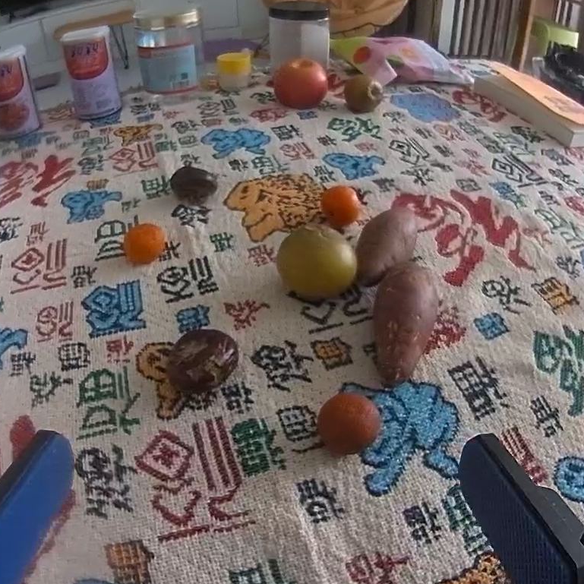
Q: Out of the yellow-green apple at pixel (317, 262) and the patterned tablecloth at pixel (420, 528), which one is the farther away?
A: The yellow-green apple.
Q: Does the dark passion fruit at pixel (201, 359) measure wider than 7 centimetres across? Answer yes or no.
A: No.
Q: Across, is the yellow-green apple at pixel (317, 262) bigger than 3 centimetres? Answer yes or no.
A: Yes.
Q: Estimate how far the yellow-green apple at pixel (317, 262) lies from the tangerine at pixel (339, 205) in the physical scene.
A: 9.1 centimetres.
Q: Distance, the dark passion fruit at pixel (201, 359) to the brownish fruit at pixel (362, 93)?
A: 42.5 centimetres.
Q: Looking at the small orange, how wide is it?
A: 3.3 centimetres.
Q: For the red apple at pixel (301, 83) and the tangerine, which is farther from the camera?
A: The red apple.
